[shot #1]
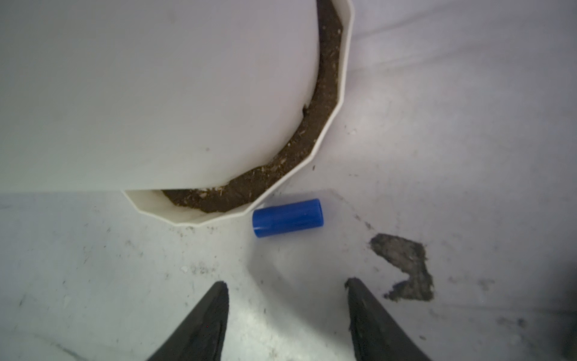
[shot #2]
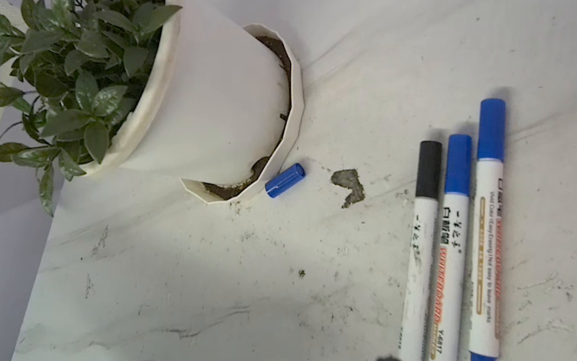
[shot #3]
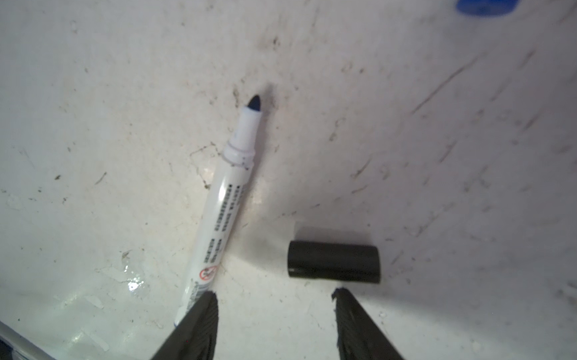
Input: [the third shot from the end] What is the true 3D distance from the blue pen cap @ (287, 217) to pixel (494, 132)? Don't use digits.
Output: Ten centimetres.
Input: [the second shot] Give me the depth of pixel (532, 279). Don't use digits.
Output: Twenty-three centimetres.
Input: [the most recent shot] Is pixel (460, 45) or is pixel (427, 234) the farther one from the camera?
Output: Pixel (427, 234).
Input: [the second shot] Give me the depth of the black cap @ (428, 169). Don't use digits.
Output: Twenty-seven centimetres.
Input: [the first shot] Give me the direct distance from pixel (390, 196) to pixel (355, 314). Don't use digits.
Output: Five centimetres.
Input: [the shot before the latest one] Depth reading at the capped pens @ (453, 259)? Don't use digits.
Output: Twenty-five centimetres.
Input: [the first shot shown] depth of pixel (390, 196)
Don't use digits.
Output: Ten centimetres.
